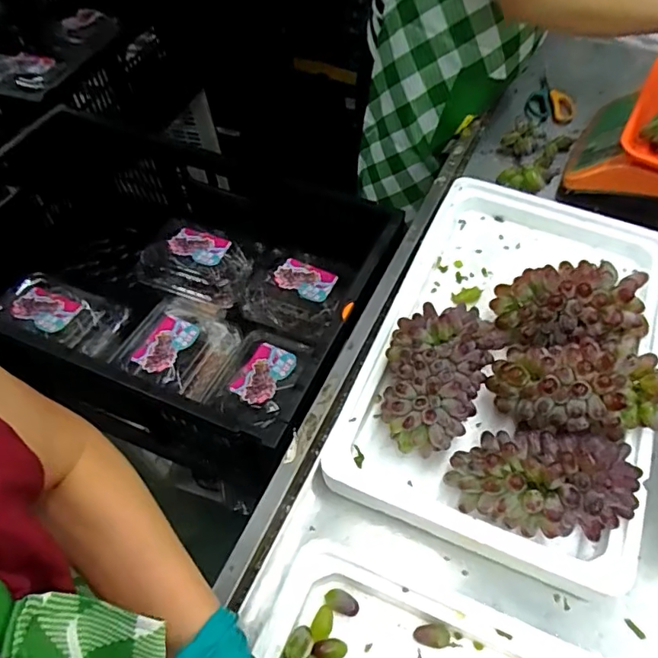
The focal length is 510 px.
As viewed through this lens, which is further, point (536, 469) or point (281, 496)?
point (281, 496)

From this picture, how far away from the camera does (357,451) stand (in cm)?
53.0

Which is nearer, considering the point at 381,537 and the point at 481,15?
the point at 381,537

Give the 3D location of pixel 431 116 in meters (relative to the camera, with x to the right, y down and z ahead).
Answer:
(0.169, -0.342, 0.851)

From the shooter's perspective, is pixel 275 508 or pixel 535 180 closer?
pixel 275 508

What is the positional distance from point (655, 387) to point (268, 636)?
16.85 inches

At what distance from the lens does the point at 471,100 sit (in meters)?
0.844

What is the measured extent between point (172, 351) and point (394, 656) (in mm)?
505

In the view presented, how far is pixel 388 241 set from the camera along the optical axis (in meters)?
0.716

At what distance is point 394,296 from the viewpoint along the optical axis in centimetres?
63.2

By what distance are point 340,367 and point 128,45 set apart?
3.827 feet

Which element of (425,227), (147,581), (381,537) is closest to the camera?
(147,581)

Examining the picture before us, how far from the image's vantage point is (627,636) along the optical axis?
1.467ft

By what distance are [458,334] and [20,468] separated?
42.1 centimetres

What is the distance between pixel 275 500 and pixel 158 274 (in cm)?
52.0

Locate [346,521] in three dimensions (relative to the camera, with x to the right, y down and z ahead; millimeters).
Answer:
(18, 197, 513)

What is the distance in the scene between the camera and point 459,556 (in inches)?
19.20

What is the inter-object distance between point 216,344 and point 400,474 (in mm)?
409

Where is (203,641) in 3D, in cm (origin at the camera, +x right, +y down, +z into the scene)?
(-7.3, 18.5, 29.7)

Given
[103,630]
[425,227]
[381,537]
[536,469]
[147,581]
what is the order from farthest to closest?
1. [425,227]
2. [381,537]
3. [536,469]
4. [147,581]
5. [103,630]

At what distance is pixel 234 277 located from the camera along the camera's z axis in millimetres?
899

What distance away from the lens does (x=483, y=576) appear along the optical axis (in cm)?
47.8

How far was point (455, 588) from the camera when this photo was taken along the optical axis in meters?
0.480
